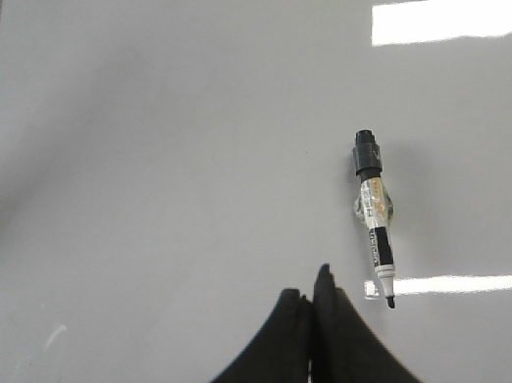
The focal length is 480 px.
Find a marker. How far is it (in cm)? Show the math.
Position in the image: (373, 216)
Edges: (371, 131), (376, 276)
Span in pixels = sqrt((376 - 371)^2 + (276 - 131)^2) = 145 px
Real span ≈ 11.2 cm
Distance from the camera = focal length * real span / span in pixels = 480 * 11.2 / 145 = 37.1 cm
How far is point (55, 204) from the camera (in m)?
0.396
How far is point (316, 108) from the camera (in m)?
0.407
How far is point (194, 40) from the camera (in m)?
0.429
